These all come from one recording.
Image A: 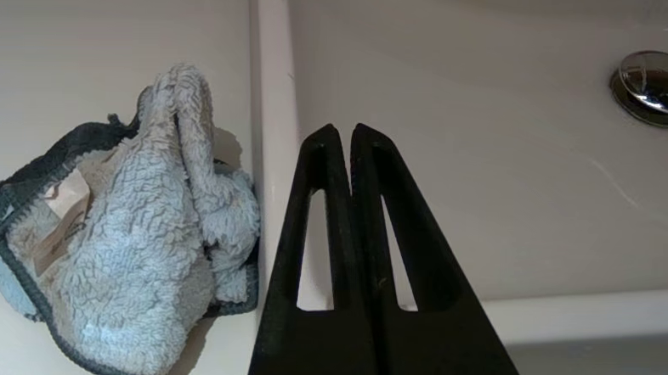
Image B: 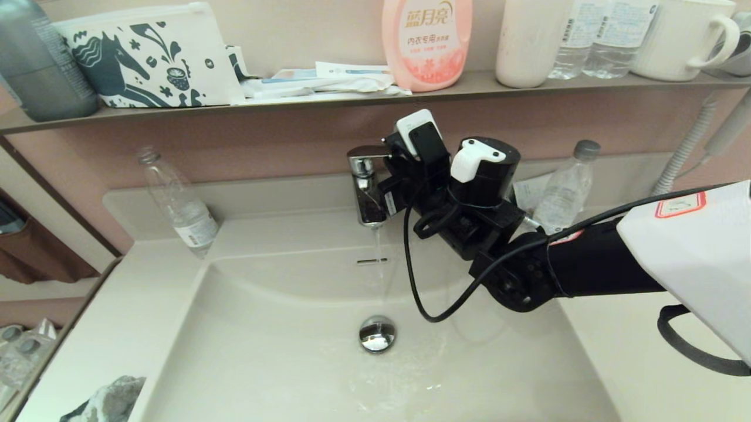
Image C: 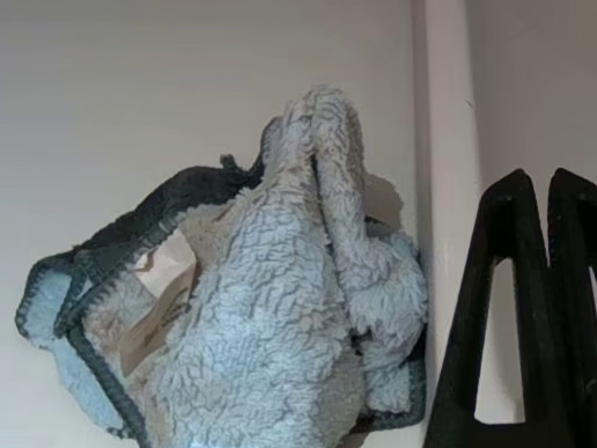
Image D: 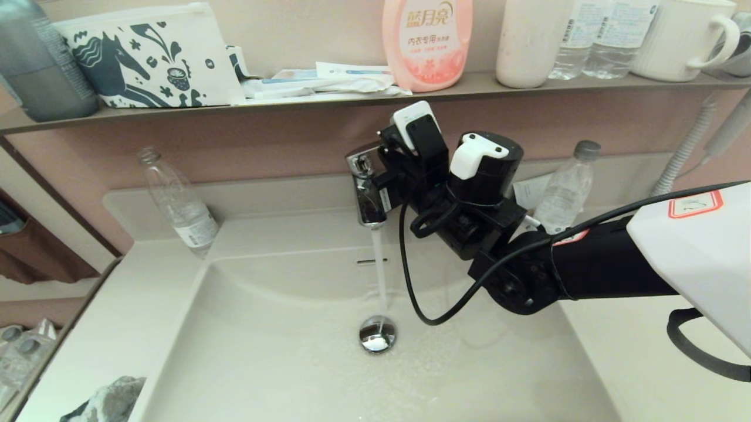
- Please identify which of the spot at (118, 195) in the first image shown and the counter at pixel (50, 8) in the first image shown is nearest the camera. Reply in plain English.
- Looks like the spot at (118, 195) in the first image shown.
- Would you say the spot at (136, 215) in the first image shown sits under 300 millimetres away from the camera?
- yes
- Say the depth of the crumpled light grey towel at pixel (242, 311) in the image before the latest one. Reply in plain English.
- It's about 199 millimetres away.
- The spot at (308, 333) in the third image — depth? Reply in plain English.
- The depth is 201 millimetres.
